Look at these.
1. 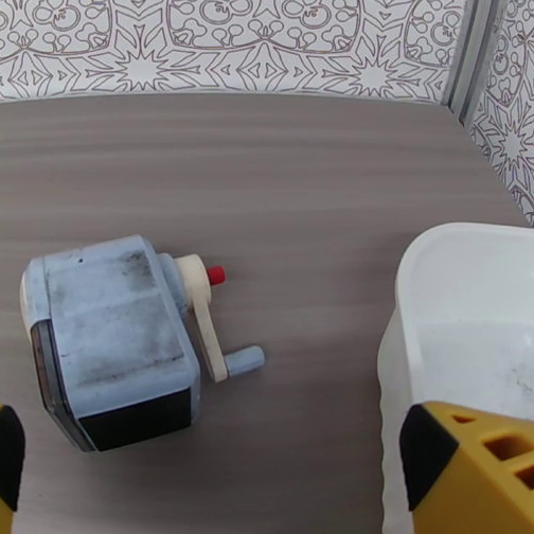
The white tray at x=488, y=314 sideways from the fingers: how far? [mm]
152 mm to the right, more or less.
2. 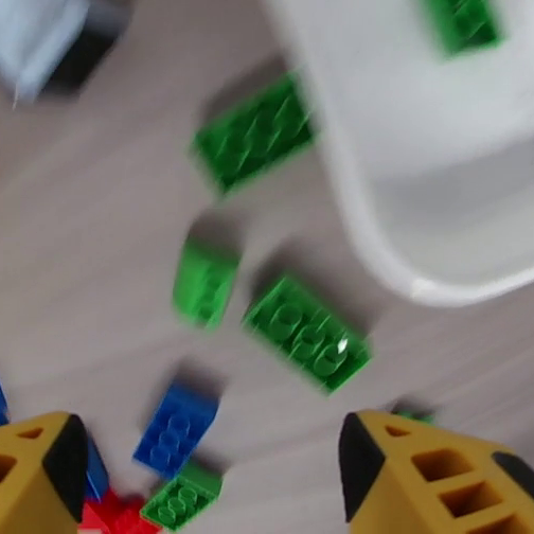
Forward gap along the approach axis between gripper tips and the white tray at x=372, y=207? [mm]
About 75 mm, forward only.
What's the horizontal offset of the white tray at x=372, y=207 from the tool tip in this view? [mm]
Around 51 mm to the right.
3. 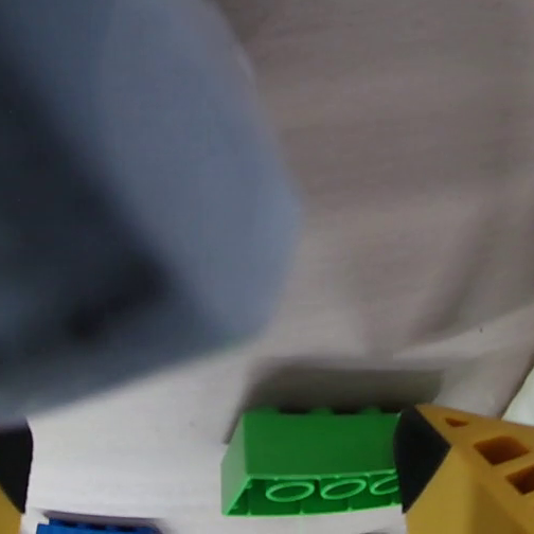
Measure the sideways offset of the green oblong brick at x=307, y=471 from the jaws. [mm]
18 mm to the right, roughly.
